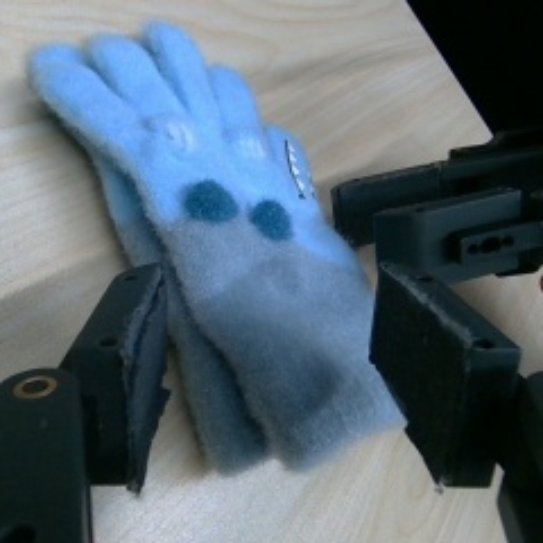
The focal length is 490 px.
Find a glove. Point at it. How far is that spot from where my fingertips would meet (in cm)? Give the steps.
Where the fingertips would meet: at (270, 304), depth: about 11.4 cm
Glove: at (236, 238), depth: about 12.5 cm
Forward = object depth - fingertip depth = 12.5 - 11.4 = 1.1 cm
Right of the fingertips: about -0.8 cm
Down from the fingertips: about -1.6 cm
Total distance = sqrt(forward^2 + right^2 + down^2) = sqrt(1.1^2 + (-0.8)^2 + (-1.6)^2) = 2.1 cm
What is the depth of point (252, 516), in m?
0.124
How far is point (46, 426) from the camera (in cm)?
5.7
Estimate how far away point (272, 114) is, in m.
0.197
